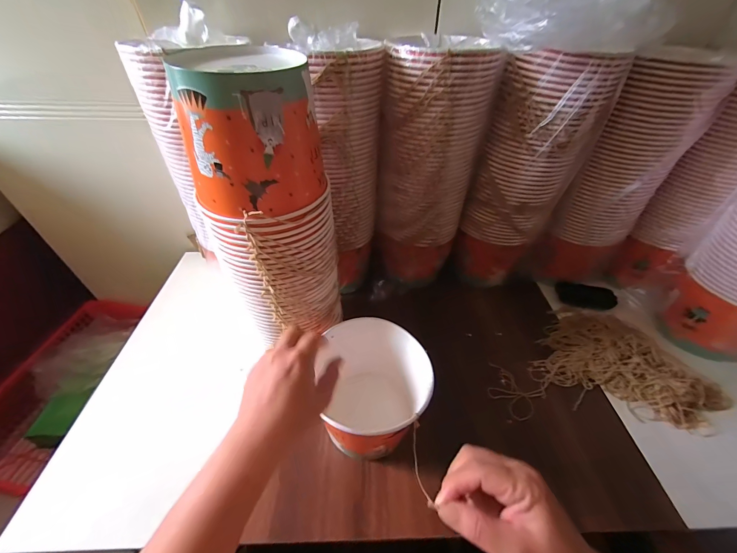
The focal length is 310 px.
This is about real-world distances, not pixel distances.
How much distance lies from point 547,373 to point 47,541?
2.499 feet

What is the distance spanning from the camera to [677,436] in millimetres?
483

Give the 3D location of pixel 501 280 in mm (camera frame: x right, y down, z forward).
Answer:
(290, 10, 683)

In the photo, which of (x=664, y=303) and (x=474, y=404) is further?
(x=664, y=303)

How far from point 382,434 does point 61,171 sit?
3.588 ft

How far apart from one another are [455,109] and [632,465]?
0.57m

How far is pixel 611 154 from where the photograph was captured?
0.51 metres

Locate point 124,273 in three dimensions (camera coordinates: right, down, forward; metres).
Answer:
(-0.809, -0.009, 1.037)

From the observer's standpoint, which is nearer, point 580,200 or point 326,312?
point 326,312

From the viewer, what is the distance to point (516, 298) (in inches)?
27.88

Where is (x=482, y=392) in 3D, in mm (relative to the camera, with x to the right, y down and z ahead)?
(200, 203, 547)

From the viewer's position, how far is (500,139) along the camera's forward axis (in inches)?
19.66

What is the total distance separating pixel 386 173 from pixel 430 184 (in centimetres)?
8.1

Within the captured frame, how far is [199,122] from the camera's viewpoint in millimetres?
286

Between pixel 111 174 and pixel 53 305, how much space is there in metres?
0.48

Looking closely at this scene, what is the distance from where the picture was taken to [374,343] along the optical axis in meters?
0.47

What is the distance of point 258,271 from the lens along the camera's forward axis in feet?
1.24

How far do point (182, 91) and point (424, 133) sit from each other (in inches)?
12.46

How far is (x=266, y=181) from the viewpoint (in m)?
0.32

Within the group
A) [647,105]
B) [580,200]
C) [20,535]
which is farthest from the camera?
[580,200]

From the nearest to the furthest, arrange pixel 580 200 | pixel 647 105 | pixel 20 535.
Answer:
1. pixel 20 535
2. pixel 647 105
3. pixel 580 200

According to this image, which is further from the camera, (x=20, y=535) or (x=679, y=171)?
(x=679, y=171)

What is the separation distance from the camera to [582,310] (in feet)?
2.00
